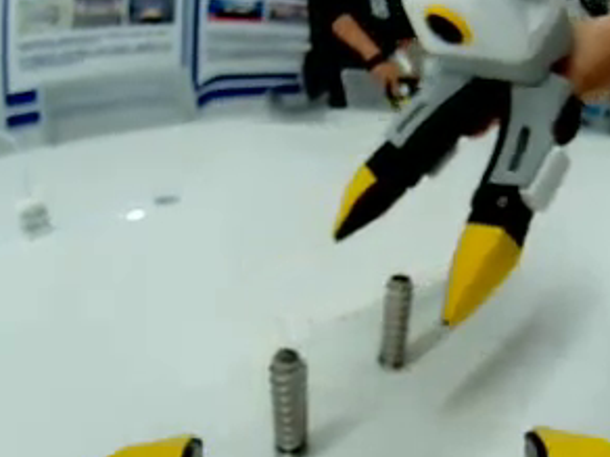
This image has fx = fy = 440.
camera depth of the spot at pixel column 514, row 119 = 7.7 inches
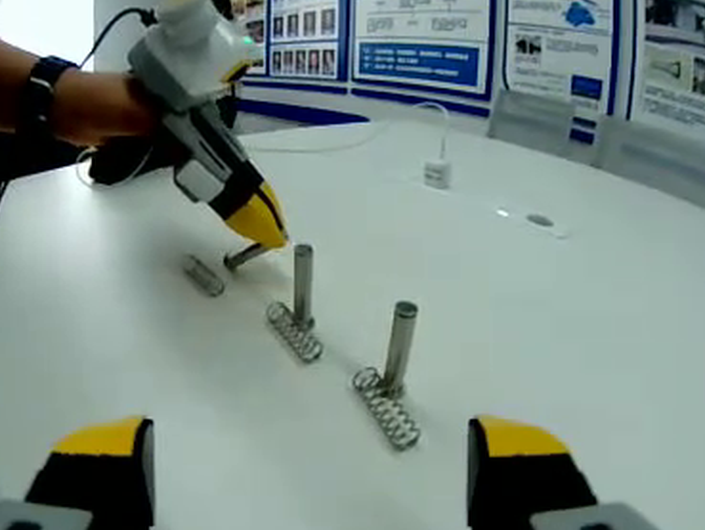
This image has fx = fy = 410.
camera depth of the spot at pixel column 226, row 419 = 7.5 inches
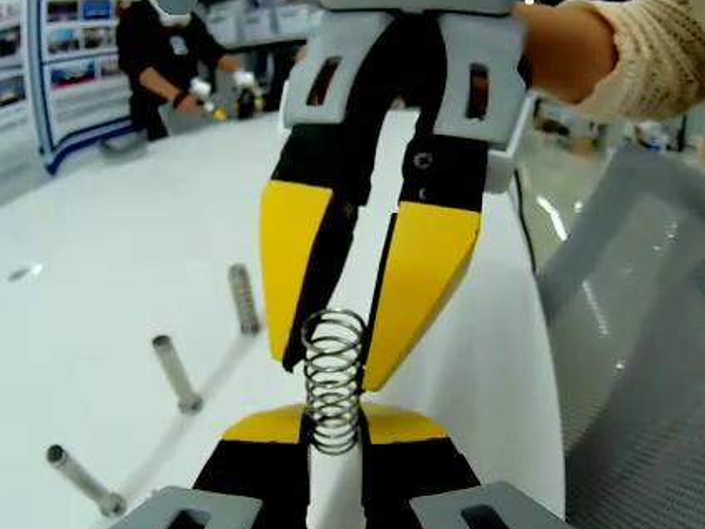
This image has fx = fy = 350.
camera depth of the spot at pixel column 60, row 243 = 15.5 inches
